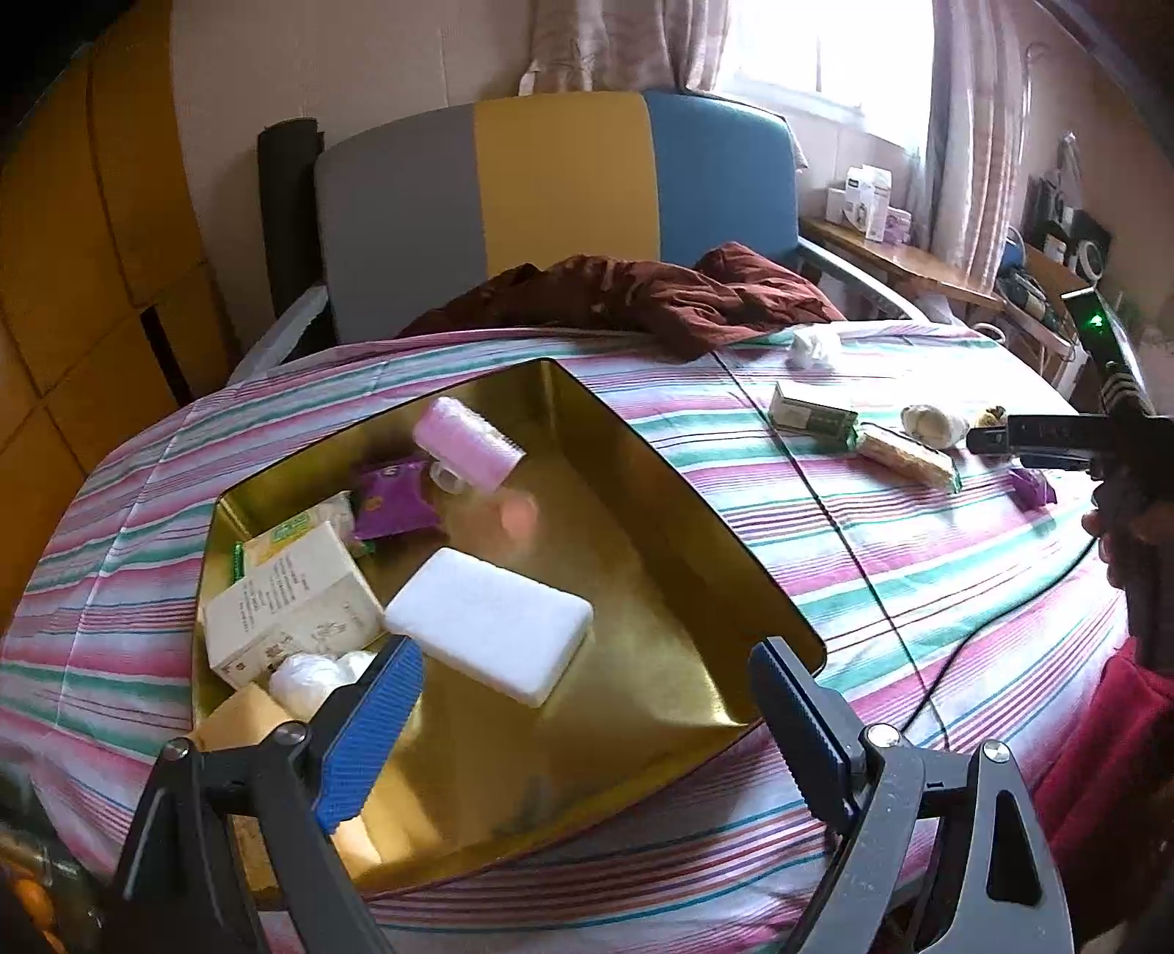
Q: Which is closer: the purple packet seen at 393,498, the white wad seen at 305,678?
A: The white wad is closest.
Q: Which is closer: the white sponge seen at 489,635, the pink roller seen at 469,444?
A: The white sponge is closest.
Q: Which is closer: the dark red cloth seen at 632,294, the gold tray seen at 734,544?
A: The gold tray is closest.
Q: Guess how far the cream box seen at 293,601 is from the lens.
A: Estimated at 18.3cm.
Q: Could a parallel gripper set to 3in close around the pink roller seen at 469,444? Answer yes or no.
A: yes
